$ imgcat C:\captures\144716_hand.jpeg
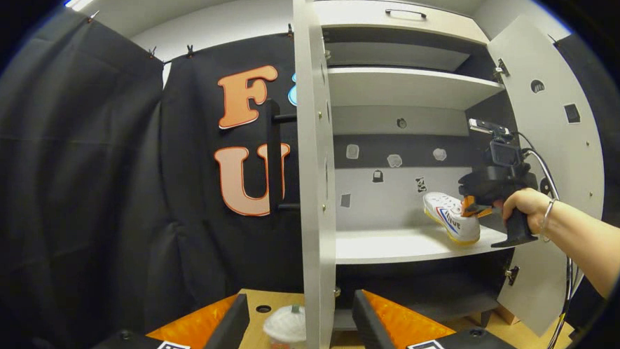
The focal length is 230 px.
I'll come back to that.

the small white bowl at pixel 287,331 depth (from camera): 0.396 m
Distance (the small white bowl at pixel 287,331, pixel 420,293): 0.365 m
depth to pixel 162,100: 0.792 m
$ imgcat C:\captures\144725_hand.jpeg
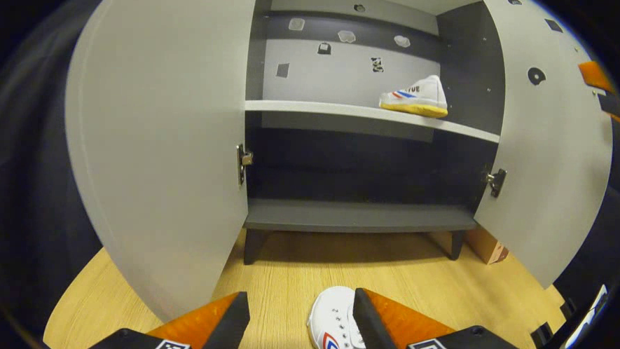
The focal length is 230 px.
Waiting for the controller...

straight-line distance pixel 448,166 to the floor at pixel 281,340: 0.543 m
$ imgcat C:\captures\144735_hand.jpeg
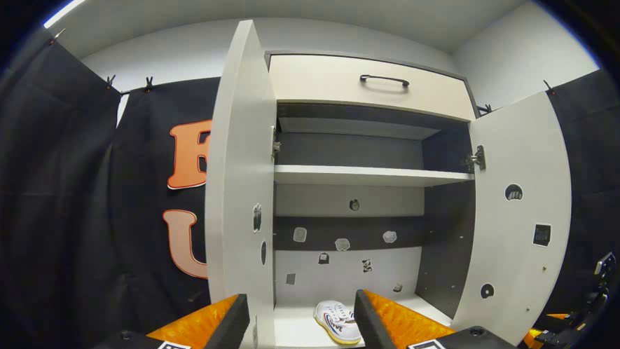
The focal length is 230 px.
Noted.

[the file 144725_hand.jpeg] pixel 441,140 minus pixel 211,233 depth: 0.302 m
